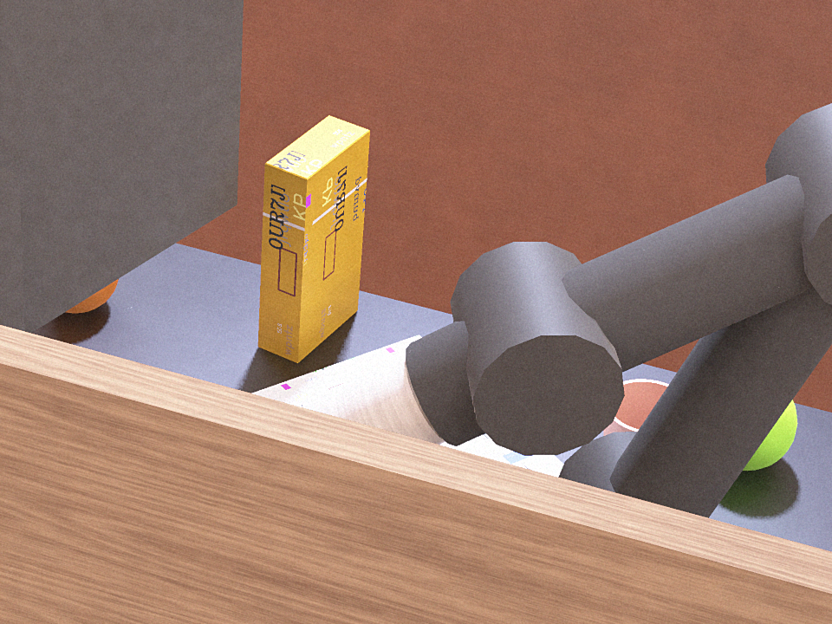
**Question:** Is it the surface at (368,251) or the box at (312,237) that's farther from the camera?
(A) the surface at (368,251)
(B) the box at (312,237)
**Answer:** (A) the surface at (368,251)

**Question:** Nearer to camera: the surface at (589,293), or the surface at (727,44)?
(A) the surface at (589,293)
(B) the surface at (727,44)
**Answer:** (A) the surface at (589,293)

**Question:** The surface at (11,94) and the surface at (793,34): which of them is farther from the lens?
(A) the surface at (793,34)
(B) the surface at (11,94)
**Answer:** (A) the surface at (793,34)

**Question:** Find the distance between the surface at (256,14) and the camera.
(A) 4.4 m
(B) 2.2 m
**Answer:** (B) 2.2 m

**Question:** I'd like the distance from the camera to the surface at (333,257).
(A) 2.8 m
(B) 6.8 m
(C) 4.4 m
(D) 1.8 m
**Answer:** (D) 1.8 m

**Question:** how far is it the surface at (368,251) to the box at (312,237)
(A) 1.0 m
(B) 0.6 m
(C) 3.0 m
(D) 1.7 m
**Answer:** (B) 0.6 m

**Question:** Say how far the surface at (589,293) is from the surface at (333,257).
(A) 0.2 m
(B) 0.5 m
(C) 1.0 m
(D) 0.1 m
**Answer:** (B) 0.5 m

